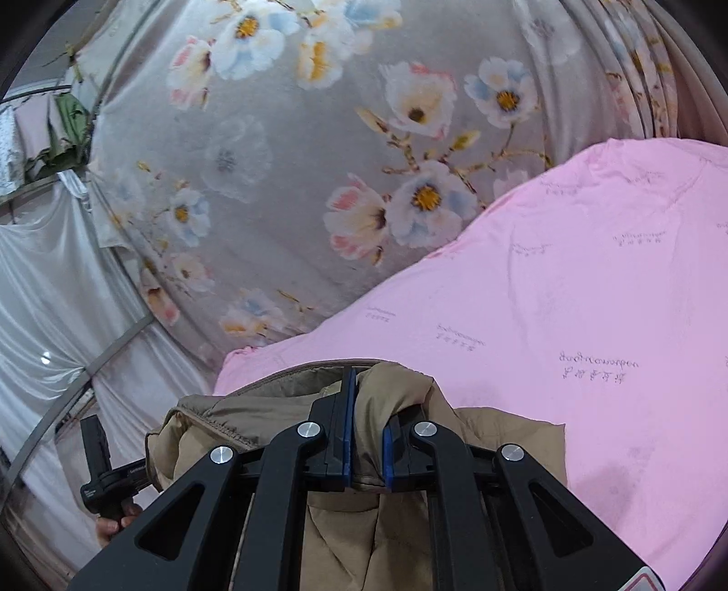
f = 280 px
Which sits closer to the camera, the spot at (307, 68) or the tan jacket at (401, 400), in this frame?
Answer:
The tan jacket at (401, 400) is closer.
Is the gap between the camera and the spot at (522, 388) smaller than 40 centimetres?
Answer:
Yes.
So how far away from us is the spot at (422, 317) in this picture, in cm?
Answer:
51.5 centimetres, roughly.
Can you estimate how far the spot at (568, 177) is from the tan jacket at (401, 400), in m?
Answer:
Straight line: 0.638 metres.
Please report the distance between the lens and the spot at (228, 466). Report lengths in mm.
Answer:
Around 58 millimetres.
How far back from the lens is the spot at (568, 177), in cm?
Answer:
Around 44.8 centimetres.
